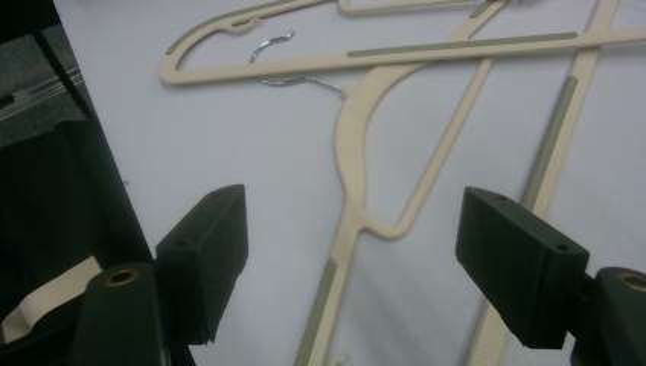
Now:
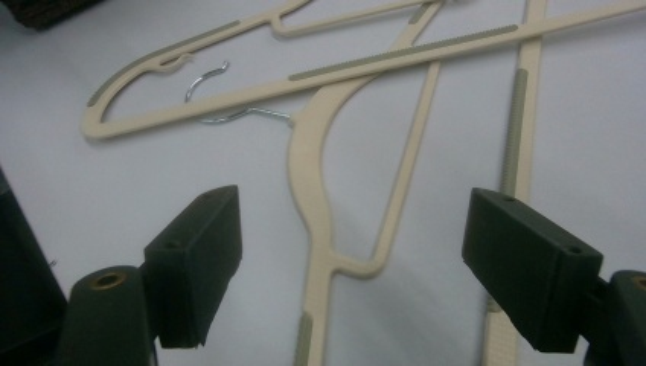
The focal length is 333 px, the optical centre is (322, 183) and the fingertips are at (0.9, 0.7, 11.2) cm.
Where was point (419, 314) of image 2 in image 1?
[431, 279]
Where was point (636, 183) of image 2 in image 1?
out of view
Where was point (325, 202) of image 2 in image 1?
[363, 169]
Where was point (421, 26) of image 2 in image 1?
[481, 22]
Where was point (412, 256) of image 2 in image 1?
[433, 228]
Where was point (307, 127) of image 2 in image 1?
[356, 101]
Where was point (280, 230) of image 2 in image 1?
[319, 187]
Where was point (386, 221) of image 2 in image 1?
[415, 195]
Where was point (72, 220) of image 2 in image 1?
[144, 150]
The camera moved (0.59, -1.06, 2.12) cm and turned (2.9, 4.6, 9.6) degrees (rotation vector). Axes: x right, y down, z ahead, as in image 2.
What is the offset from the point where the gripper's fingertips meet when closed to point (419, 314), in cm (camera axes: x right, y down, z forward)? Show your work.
In image 1: (431, 279)
Lens distortion: small
With the camera's turn undone = (431, 279) rotated by (-2.9, -4.6, -9.6) degrees = (419, 278)
Shift in y = 278 - 314 = -36 px
Pixels from centre = 278 - 183 = 95 px
Depth = (focal length × move down - pixels from centre × move ahead) / shift = (333 × (-1.06) - 95 × 2.12) / (-36) = (-352.98 - 201.4) / (-36) = -554.38 / (-36) = 15.4 cm
Right of the camera = (x - centre x) × depth / focal length = (419 - 322) × 15.4 / 333 = 4.5 cm
Down from the camera = (y - centre y) × depth / focal length = (314 - 183) × 15.4 / 333 = 6.1 cm
Offset = (right, down, depth) - fingertips = (4.5, 6.1, 15.4) - (0.9, 0.7, 11.2) = (3.6, 5.4, 4.2) cm
Would the fingertips close on that exact spot? no
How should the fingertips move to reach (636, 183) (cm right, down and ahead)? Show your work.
In image 1: out of view, so can't triangulate
Depth ≈ 16.4 cm
Right of the camera = (x - centre x) × depth / focal length = (636 - 322) × 16.4 / 333 = 15.5 cm
Down from the camera = (y - centre y) × depth / focal length = (183 - 183) × 16.4 / 333 = 0.0 cm
Offset = (right, down, depth) - fingertips = (15.5, 0.0, 16.4) - (0.9, 0.7, 11.2) = (14.6, -0.7, 5.2) cm
Would the fingertips close on that exact spot? no
